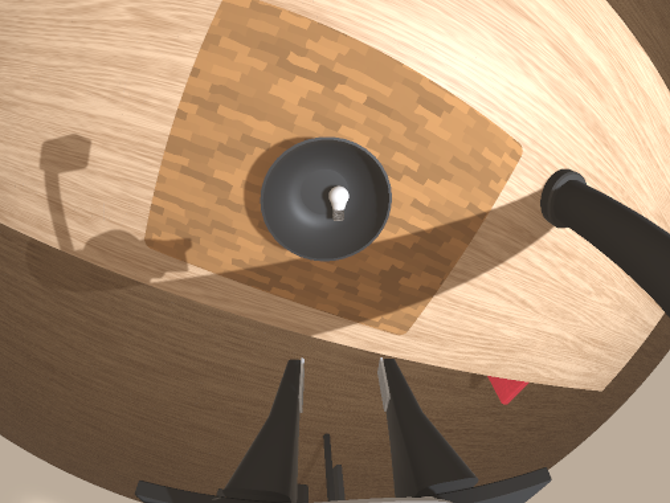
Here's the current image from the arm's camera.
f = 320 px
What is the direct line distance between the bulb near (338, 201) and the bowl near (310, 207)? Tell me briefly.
Just about 1.6 in.

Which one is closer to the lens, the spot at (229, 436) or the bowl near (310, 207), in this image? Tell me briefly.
The bowl near (310, 207) is nearer the lens.

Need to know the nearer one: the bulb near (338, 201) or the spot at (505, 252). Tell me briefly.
Closer: the bulb near (338, 201)

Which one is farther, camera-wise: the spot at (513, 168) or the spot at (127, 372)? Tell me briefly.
The spot at (127, 372) lies farther out.

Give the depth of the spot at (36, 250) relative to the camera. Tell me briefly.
The depth is 43.3 in.

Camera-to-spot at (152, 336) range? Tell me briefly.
54.3 in from the camera.

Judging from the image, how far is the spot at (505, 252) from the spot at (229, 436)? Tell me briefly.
I'd say 81.4 in.

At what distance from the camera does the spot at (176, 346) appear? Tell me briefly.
Its depth is about 55.7 in.

